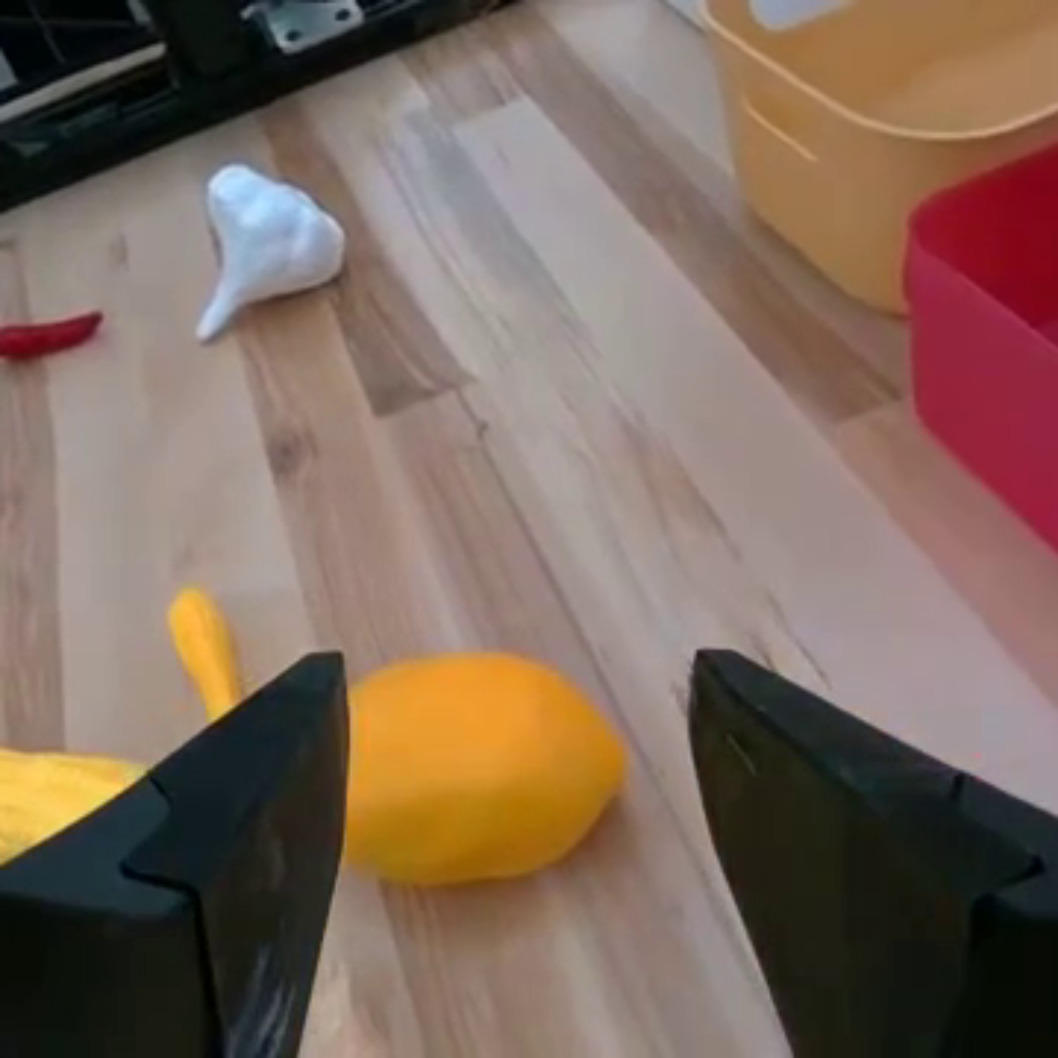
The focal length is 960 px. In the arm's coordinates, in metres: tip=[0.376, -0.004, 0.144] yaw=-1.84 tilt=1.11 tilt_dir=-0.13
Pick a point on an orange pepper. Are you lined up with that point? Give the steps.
Orange pepper: pixel (462, 771)
Where the gripper would land if lowered vertically: (650, 1036)
Gap right in the picture ≈ -0.030 m
Gap up in the picture ≈ 0.044 m
Picture right, in the arm's axes = (cos(yaw), sin(yaw)) = (cos(-1.84), sin(-1.84)) = (-0.266, -0.964)
Picture up, in the arm's axes = (-sin(yaw), cos(yaw)) = (0.964, -0.266)
Move = gap right × picture right + gap up × picture up = -0.030 × (-0.266, -0.964) + 0.044 × (0.964, -0.266) = (0.050, 0.017) m
New position = tip + move = (0.376, -0.004) + (0.050, 0.017) = (0.426, 0.013) m
Distance to move = √(0.050² + 0.017²) = 0.053 m
Lined up (within 0.02 m)? 0.053 ≥ 0.02, so no
